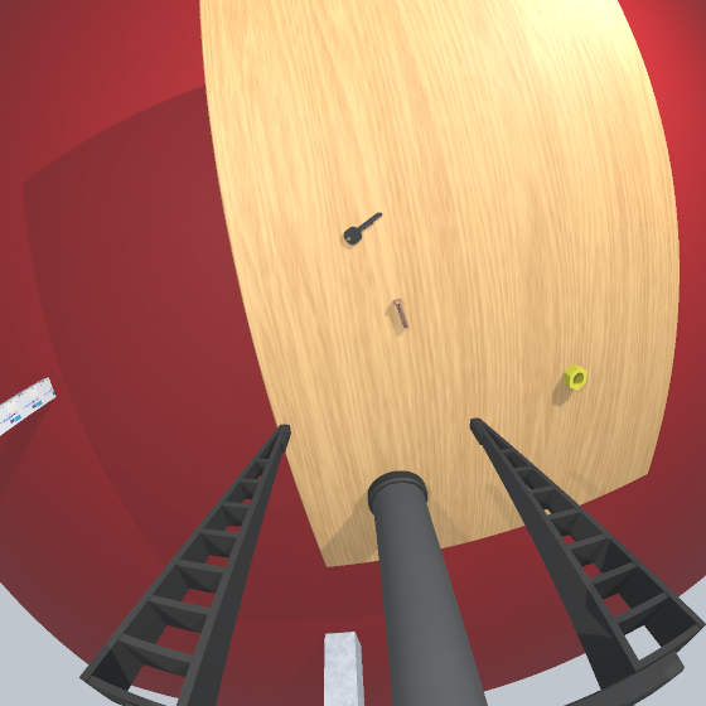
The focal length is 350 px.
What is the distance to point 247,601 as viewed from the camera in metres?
1.48

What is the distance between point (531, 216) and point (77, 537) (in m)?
2.44

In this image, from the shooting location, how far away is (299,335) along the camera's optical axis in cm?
41.2

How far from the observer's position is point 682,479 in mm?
1404

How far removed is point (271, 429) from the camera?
3.763ft

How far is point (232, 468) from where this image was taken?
1195mm

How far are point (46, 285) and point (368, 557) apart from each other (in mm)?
1437

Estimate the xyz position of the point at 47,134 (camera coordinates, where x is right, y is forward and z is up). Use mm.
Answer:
(-1193, 766, 854)

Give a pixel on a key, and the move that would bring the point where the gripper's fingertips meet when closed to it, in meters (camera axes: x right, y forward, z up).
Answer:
(356, 231), offset (-0.008, 0.234, 0.168)

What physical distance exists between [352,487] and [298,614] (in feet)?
5.45

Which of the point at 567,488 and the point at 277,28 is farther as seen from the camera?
the point at 567,488

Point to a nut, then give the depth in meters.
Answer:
(576,380), 0.439 meters

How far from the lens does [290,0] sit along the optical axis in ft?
0.90

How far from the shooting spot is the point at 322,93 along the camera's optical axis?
12.75 inches

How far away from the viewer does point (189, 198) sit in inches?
35.74

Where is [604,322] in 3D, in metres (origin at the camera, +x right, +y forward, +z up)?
(0.375, 0.418, 0.046)

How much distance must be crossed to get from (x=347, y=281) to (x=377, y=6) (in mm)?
380

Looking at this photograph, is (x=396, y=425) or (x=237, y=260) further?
(x=396, y=425)

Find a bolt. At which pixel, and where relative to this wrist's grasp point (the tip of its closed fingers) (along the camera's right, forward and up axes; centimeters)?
(400, 312), offset (4.4, 26.1, 7.9)
